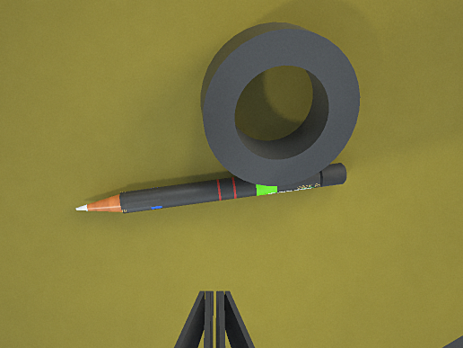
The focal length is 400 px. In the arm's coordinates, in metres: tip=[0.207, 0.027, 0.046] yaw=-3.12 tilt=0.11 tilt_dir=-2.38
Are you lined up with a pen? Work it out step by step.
Pen: at (208, 191)
Where the gripper would land: (204, 210)
Gap right in the image ≈ 0.001 m
Gap up in the image ≈ 0.014 m
Image right, in the arm's axes = (cos(yaw), sin(yaw)) = (cos(-3.12), sin(-3.12)) = (-1.000, -0.022)
Image up, in the arm's axes = (-sin(yaw), cos(yaw)) = (0.022, -1.000)
Move = gap right · image right + gap up · image up = 0.001 · (-1.000, -0.022) + 0.014 · (0.022, -1.000) = (-0.001, -0.014) m
Goal = tip + move = (0.207, 0.027) + (-0.001, -0.014) = (0.206, 0.013) m
Length of the move = √((-0.001)² + (-0.014)²) = 0.014 m
Lined up (within 0.02 m)? 0.014 < 0.02, so yes
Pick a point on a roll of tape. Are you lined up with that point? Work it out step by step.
Roll of tape: at (318, 123)
Where the gripper would land: (204, 210)
Gap right in the image ≈ 0.041 m
Gap up in the image ≈ 0.042 m
Image right, in the arm's axes = (cos(yaw), sin(yaw)) = (cos(-3.12), sin(-3.12)) = (-1.000, -0.022)
Image up, in the arm's axes = (-sin(yaw), cos(yaw)) = (0.022, -1.000)
Move = gap right · image right + gap up · image up = 0.041 · (-1.000, -0.022) + 0.042 · (0.022, -1.000) = (-0.040, -0.043) m
Goal = tip + move = (0.207, 0.027) + (-0.040, -0.043) = (0.167, -0.016) m
Length of the move = √((-0.040)² + (-0.043)²) = 0.059 m
Lined up (within 0.02 m)? 0.059 ≥ 0.02, so no
